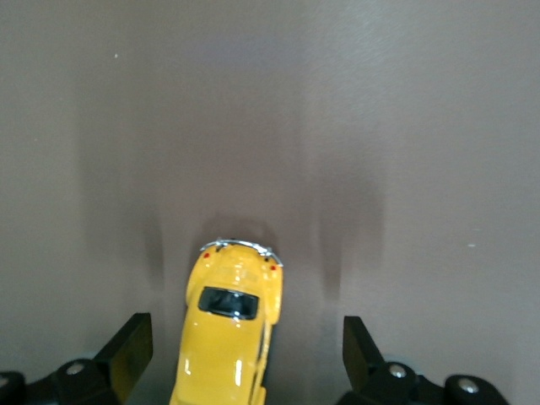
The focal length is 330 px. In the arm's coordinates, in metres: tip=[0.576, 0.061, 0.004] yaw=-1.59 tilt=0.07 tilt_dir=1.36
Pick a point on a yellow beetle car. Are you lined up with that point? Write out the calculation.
Yellow beetle car: pixel (234, 284)
Where the gripper would land: (250, 322)
Error right in the picture ≈ -0.004 m
Error up in the picture ≈ 0.027 m
Picture right, in the arm's axes = (cos(yaw), sin(yaw)) = (cos(-1.59), sin(-1.59)) = (-0.019, -1.000)
Picture up, in the arm's axes = (-sin(yaw), cos(yaw)) = (1.000, -0.019)
Move = error right · picture right + error up · picture up = -0.004 · (-0.019, -1.000) + 0.027 · (1.000, -0.019) = (0.027, 0.003) m
New position = tip + move = (0.576, 0.061) + (0.027, 0.003) = (0.603, 0.064) m
Distance to move = √(0.027² + 0.003²) = 0.027 m
Lined up (within 0.02 m)? 0.027 ≥ 0.02, so no
